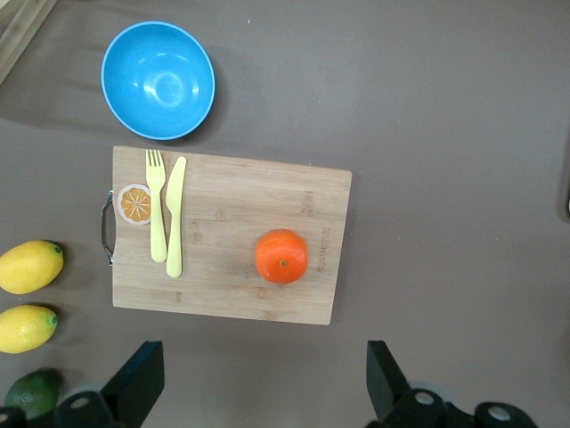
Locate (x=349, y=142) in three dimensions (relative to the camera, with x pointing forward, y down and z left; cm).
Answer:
(48.9, -10.7, -8.7)

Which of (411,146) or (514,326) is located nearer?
(411,146)

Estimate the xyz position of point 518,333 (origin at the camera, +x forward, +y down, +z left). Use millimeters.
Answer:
(565, 192, -381)

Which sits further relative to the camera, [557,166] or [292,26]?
[557,166]

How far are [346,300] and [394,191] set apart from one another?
0.602 ft

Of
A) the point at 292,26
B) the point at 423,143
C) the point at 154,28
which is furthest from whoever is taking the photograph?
the point at 423,143

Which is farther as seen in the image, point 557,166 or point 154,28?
point 557,166

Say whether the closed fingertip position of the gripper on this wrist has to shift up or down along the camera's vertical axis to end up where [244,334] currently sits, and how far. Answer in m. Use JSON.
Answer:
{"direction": "down", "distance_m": 0.123}

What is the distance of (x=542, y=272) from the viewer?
544mm

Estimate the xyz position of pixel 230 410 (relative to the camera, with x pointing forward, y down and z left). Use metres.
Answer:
(0.572, 0.321, 0.096)

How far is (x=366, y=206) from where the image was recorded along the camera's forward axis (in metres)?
0.51

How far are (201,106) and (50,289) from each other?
0.36 meters

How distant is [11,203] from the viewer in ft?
1.60

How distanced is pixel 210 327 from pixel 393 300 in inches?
11.42

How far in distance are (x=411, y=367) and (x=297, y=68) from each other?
500 millimetres

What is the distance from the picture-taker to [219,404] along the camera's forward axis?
0.57 metres

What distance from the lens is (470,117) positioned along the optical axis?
1.602ft

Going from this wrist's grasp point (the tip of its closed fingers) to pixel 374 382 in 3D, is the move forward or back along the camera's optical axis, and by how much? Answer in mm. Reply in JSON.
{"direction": "back", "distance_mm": 29}

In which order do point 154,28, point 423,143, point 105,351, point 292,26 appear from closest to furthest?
point 154,28
point 292,26
point 423,143
point 105,351

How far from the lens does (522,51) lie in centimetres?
47.2

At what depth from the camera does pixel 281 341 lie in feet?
1.80

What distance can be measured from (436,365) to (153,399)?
21.83 inches

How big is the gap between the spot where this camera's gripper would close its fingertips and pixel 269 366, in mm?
432

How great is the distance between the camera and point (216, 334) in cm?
54.3

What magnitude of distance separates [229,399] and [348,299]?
0.26 m

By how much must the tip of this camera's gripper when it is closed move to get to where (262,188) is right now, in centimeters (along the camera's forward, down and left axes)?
(32.0, -10.3, 2.6)

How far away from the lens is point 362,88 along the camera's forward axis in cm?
47.4
